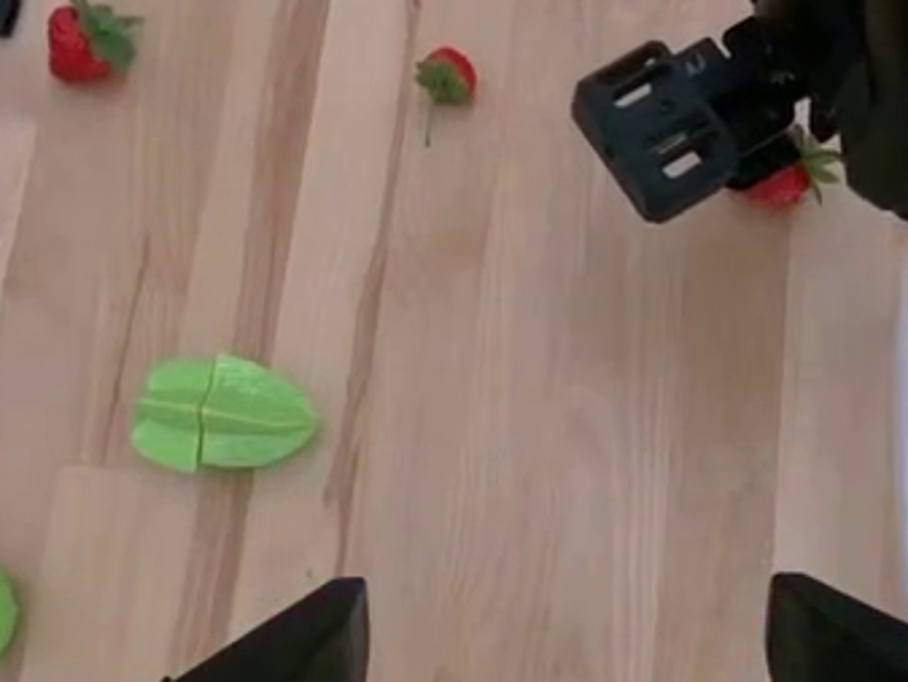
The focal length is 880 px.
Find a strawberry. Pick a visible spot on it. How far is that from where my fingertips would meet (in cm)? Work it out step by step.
Where the fingertips would meet: at (561, 613), depth: about 10.9 cm
Strawberry: at (90, 31), depth: about 41.4 cm
Forward = object depth - fingertip depth = 41.4 - 10.9 = 30.5 cm
Right of the fingertips: about -19.5 cm
Down from the fingertips: about -22.6 cm
Total distance = sqrt(forward^2 + right^2 + down^2) = sqrt(30.5^2 + (-19.5)^2 + (-22.6)^2) = 42.7 cm
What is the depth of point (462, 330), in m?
0.41
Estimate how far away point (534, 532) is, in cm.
38.7
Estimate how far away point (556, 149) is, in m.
0.42
